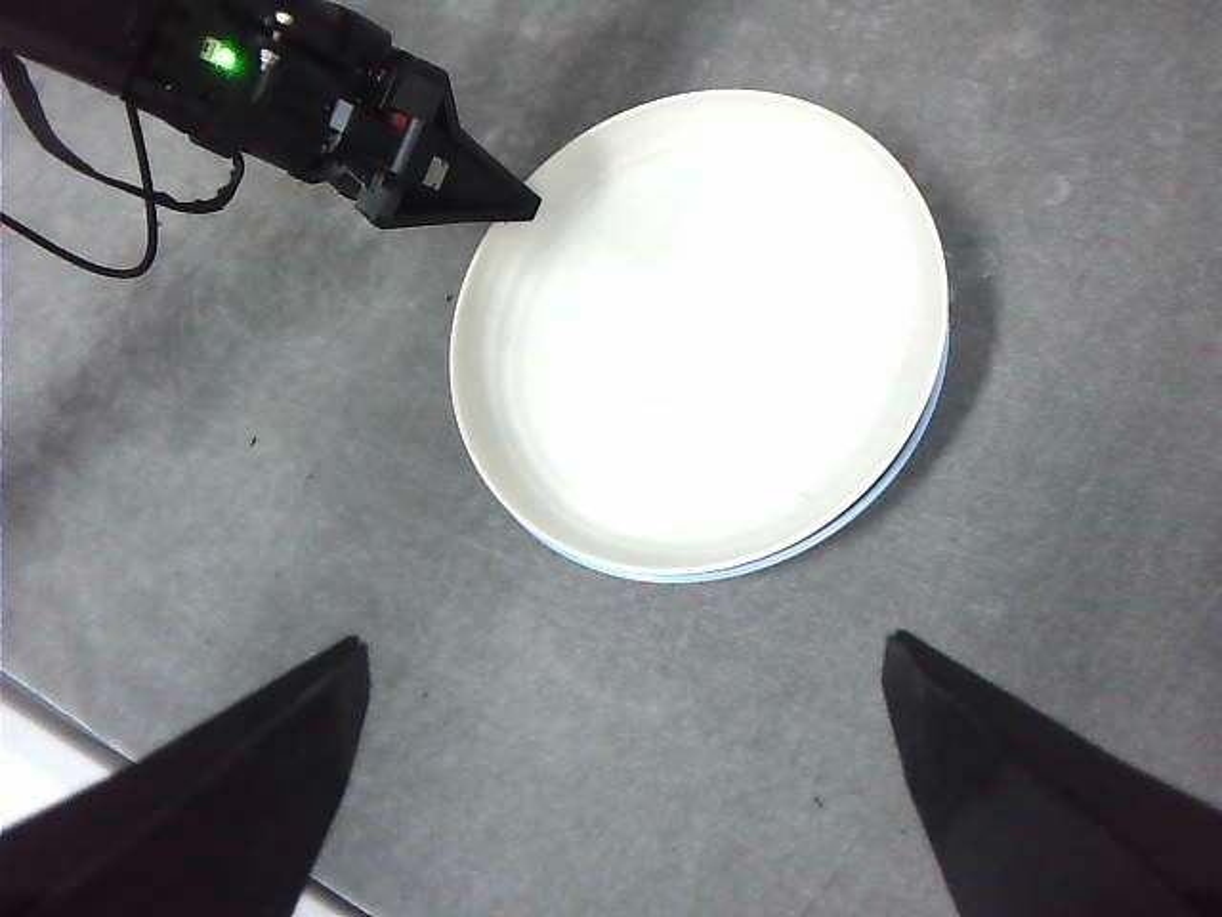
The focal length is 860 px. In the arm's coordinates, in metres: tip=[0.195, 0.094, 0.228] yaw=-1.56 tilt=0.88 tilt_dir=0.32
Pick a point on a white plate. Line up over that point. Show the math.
White plate: pixel (697, 325)
Where the gripper would land: (832, 789)
Error right in the image ≈ -0.037 m
Error up in the image ≈ 0.188 m
Image right, in the arm's axes = (cos(yaw), sin(yaw)) = (cos(-1.56), sin(-1.56)) = (0.011, -1.000)
Image up, in the arm's axes = (-sin(yaw), cos(yaw)) = (1.000, 0.011)
Move = error right · image right + error up · image up = -0.037 · (0.011, -1.000) + 0.188 · (1.000, 0.011) = (0.188, 0.039) m
New position = tip + move = (0.195, 0.094) + (0.188, 0.039) = (0.383, 0.133) m
Length of the move = √(0.188² + 0.039²) = 0.192 m
Lined up already (within 0.02 m)? 0.192 ≥ 0.02, so no
